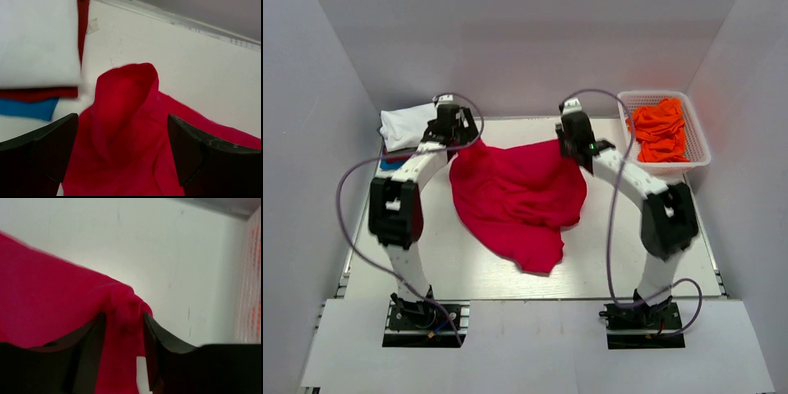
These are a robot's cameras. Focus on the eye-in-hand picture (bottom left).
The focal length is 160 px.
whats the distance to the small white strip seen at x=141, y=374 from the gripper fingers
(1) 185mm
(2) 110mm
1
